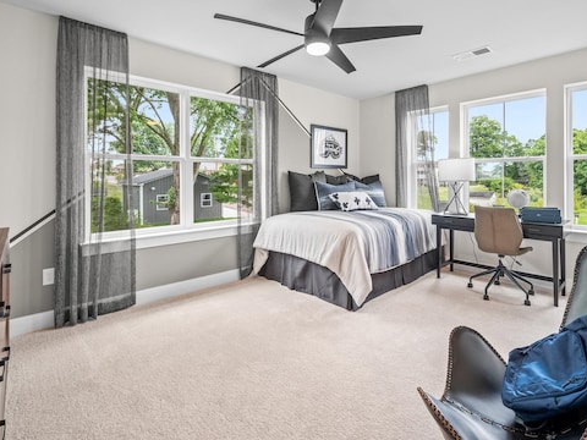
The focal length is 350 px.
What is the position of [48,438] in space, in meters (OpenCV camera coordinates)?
(-1.10, 0.98, 1.62)

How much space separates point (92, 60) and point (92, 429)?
275 cm

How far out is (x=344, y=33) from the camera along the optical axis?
8.43ft

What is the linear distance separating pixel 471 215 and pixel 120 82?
3.87m

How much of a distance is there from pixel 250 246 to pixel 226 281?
0.48 metres

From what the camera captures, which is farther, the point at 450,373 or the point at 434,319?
the point at 434,319

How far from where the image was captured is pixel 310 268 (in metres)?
3.56

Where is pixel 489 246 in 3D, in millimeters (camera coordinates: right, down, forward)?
(1971, 263, 3430)

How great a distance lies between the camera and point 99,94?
3017mm

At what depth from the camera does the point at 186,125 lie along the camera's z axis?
3721 millimetres

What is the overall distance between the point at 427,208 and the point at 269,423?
153 inches

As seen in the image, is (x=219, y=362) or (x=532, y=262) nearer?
(x=219, y=362)

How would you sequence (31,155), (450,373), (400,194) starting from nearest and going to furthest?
(450,373)
(31,155)
(400,194)

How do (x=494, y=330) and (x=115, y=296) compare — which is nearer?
(x=494, y=330)

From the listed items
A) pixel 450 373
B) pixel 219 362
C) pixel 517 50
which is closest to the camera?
pixel 450 373

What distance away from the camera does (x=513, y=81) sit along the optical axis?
393 centimetres

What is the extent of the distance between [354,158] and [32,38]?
4.09 meters

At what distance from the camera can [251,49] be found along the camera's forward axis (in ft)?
11.5

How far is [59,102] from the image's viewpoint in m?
2.81

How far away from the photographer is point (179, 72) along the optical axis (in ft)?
11.8

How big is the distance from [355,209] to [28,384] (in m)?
3.38

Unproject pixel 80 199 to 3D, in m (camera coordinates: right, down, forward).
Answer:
(-1.74, -0.17, 2.94)

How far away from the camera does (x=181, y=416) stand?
1.75 meters
